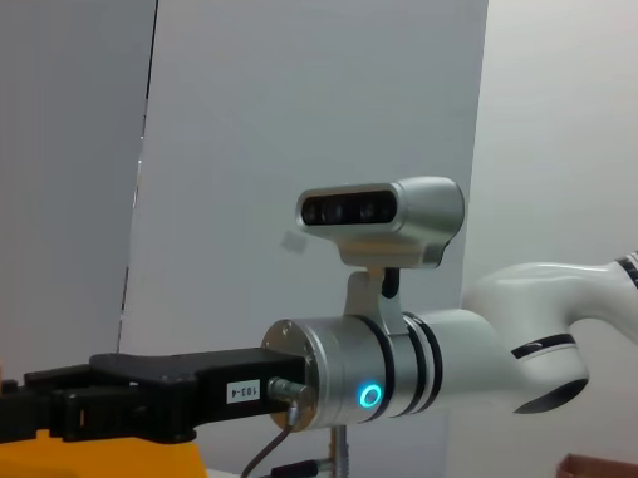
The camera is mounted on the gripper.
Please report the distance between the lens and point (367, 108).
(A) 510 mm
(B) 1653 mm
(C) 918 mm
(C) 918 mm
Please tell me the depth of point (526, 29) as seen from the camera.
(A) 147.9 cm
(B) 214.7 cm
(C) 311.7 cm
(B) 214.7 cm
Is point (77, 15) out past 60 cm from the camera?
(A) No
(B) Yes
(B) Yes
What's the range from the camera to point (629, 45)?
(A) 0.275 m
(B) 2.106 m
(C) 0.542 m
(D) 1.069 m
(B) 2.106 m
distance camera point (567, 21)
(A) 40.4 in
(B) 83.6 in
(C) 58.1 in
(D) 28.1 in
(B) 83.6 in
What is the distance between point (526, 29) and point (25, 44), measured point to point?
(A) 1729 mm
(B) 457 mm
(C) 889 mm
(A) 1729 mm
